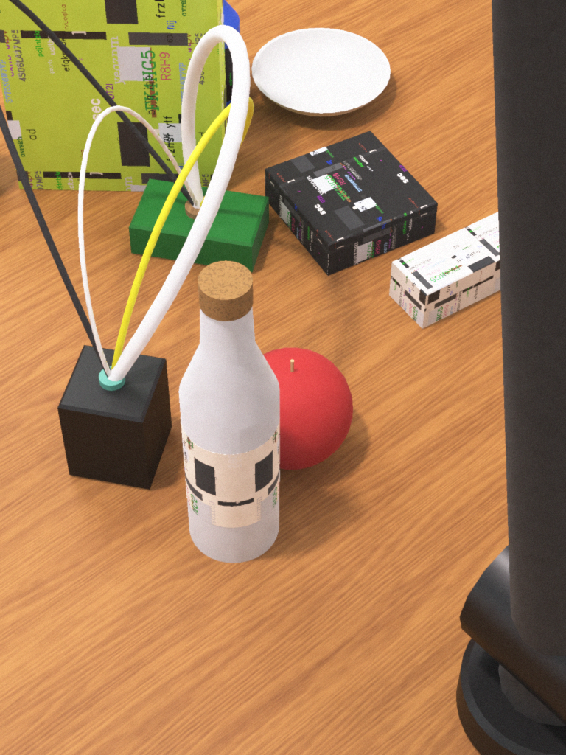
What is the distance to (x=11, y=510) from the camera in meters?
0.96

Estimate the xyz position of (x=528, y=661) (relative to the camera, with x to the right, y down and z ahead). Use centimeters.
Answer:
(13.2, 15.3, 77.0)

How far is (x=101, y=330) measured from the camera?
106.9cm

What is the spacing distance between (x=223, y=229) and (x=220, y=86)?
0.359 ft

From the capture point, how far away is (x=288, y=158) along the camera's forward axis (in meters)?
1.20

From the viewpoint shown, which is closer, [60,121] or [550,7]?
[550,7]

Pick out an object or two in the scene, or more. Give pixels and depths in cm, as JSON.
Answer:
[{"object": "box", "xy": [350, 202], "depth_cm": 111.3}, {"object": "bowl", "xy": [320, 71], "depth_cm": 127.1}]

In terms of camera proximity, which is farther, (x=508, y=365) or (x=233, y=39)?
(x=233, y=39)

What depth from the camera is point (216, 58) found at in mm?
1069

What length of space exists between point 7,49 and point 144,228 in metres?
0.17

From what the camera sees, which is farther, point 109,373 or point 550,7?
point 109,373

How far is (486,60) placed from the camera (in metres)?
1.29

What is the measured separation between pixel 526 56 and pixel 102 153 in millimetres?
766

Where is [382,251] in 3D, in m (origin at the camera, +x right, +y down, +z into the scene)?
(0.078, -0.099, 1.120)

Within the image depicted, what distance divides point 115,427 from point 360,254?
280 millimetres

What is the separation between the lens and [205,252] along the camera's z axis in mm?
1102

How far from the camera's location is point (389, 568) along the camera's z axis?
0.93 metres

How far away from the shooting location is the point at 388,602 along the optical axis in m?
0.91
